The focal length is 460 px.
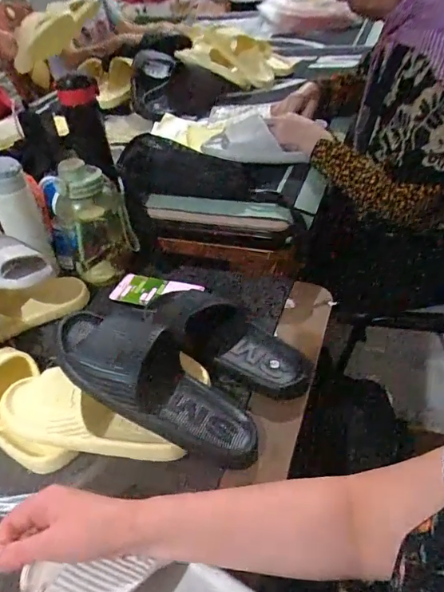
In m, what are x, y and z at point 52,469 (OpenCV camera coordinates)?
(-0.199, 0.204, 0.541)

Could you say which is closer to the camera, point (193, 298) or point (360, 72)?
point (193, 298)

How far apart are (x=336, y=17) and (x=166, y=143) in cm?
123.8

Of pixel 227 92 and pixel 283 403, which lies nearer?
pixel 283 403

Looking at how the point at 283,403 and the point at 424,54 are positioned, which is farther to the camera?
the point at 424,54

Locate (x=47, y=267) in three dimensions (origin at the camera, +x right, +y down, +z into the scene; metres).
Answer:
(-0.281, -0.046, 0.742)

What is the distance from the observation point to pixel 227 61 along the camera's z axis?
1288 millimetres

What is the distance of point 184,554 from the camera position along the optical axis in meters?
0.406

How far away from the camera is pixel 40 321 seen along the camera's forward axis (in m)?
0.752

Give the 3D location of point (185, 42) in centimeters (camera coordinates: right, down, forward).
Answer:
(-10.1, -70.7, 128.4)

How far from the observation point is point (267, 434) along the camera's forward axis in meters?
0.580

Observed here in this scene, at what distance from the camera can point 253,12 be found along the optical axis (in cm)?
205.7

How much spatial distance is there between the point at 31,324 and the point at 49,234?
188mm

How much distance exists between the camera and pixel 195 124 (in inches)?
43.13

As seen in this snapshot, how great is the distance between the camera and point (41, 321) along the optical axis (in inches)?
29.74

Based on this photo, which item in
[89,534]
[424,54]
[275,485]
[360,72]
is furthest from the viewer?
[360,72]

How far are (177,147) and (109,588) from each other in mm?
699

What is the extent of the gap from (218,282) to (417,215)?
0.372 metres

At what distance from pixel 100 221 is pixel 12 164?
0.529ft

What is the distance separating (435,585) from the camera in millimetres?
274

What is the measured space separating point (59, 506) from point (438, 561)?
1.018 ft

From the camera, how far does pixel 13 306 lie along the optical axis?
810 mm

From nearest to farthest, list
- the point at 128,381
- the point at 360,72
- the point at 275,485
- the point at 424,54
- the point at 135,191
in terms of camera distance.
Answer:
the point at 275,485 → the point at 128,381 → the point at 424,54 → the point at 135,191 → the point at 360,72
